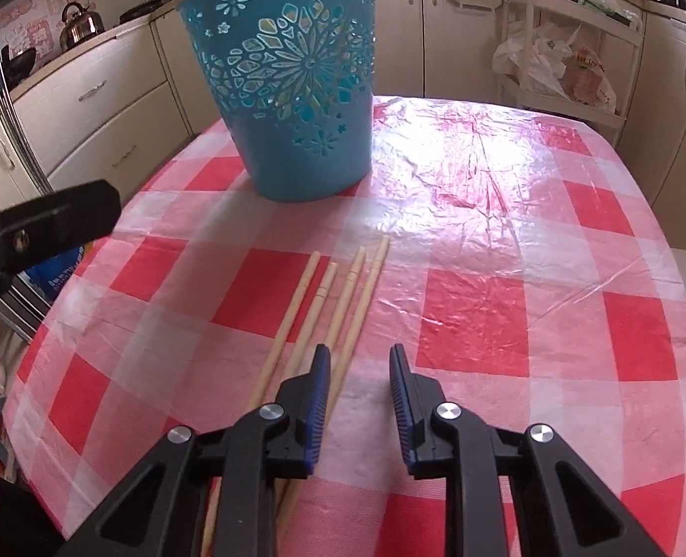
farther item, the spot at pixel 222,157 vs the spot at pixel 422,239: The spot at pixel 222,157
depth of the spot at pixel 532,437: 6 cm
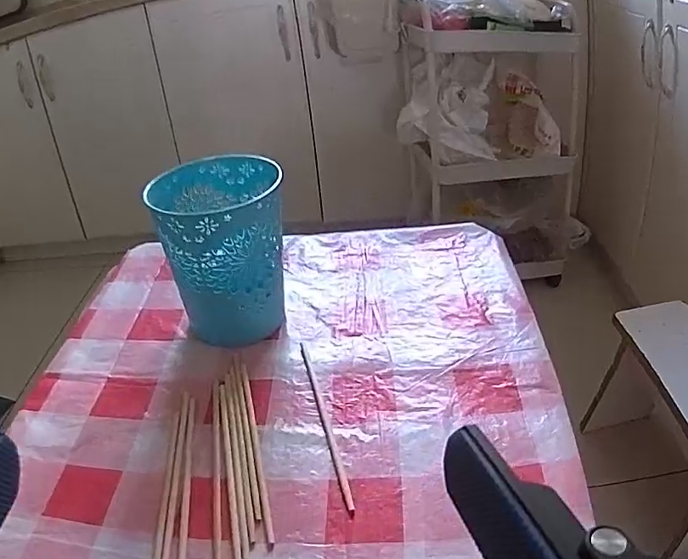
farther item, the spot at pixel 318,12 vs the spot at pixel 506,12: The spot at pixel 318,12
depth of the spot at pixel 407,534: 33 cm
